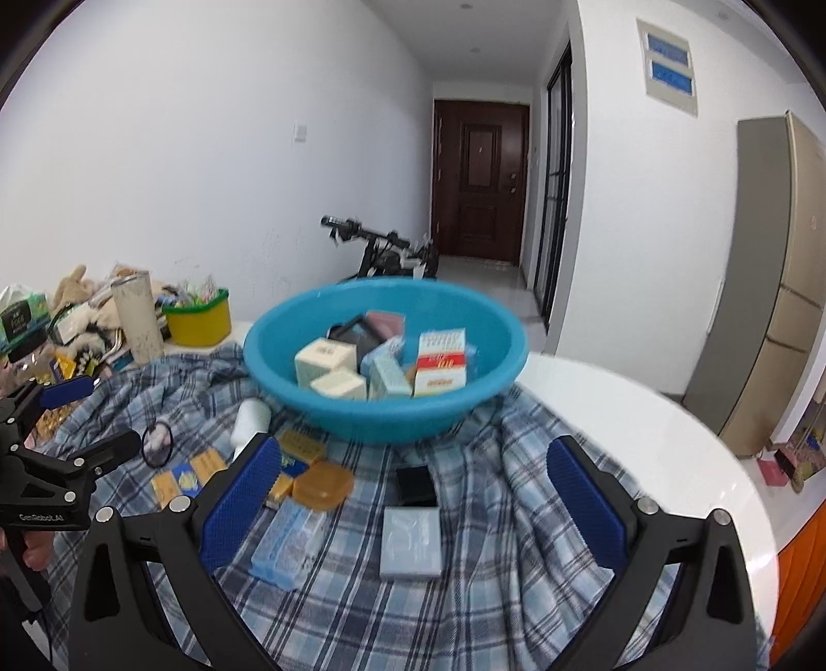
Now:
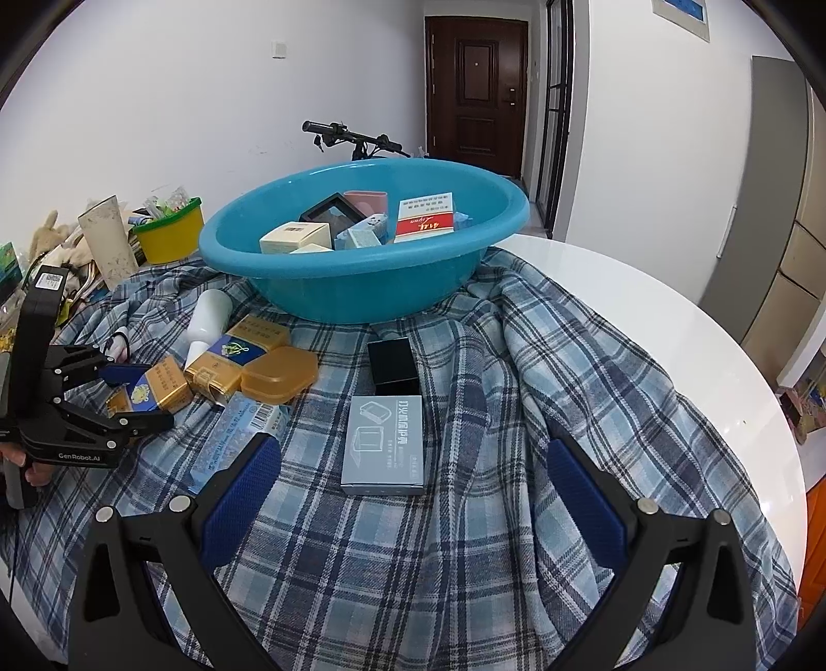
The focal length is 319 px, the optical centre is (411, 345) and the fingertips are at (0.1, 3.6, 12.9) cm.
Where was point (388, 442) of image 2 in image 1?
[415, 543]
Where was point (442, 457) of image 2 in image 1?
[455, 554]
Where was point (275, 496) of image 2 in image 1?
[322, 579]
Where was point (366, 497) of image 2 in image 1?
[397, 581]
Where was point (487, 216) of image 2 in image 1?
[493, 354]
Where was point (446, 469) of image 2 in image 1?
[459, 563]
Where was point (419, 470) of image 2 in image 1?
[438, 563]
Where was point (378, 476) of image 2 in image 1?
[407, 567]
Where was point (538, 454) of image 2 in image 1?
[524, 551]
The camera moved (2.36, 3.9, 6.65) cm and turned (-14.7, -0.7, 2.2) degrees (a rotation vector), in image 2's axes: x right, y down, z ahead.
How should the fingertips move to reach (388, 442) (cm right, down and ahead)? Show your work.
In image 1: (415, 543)
Lens distortion: significant, but it mostly cancels in the depth
Without the rotation = (415, 543) rotated by (14.7, 0.7, -2.2) degrees = (424, 443)
Shift in x = 424 − 388 = 36 px
Pixels from centre = 424 − 411 = 13 px
Depth = (focal length × move right − pixels from centre × move ahead) ÷ shift = (319 × 2.36 − 13 × 6.65) ÷ 36 = (752.84 − 86.45) ÷ 36 = 666.39 ÷ 36 = 18.5 cm
Right of the camera ≈ -1.4 cm
Down from the camera ≈ 5.9 cm
From the fingertips = (right, down, depth) − fingertips = (-1.4, 5.9, 18.5) − (0.1, 3.6, 12.9) = (-1.5, 2.3, 5.6) cm
Between the fingers? no
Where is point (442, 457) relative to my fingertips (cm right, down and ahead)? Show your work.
In image 1: (455, 554)
Lens distortion: too large to triangulate
Depth by eye ≈ 16.1 cm
Right of the camera ≈ 1.6 cm
Down from the camera ≈ 5.9 cm
From the fingertips = (right, down, depth) − fingertips = (1.6, 5.9, 16.1) − (0.1, 3.6, 12.9) = (1.5, 2.3, 3.2) cm
Between the fingers? no
